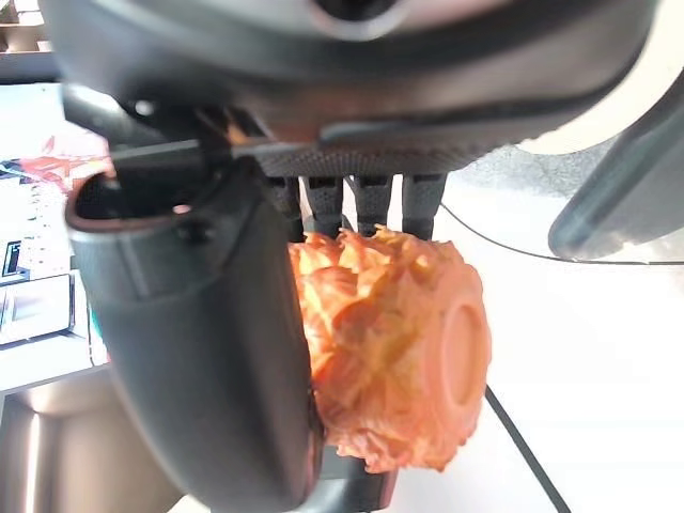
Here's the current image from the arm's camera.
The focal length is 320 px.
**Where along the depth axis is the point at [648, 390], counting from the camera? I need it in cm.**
54.1 cm.

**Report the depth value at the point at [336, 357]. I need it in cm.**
9.3 cm.

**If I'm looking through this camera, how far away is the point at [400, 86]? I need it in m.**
0.045 m.

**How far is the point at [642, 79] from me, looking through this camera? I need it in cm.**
21.0 cm.

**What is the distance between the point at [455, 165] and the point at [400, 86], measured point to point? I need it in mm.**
37 mm.

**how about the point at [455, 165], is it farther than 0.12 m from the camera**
No.

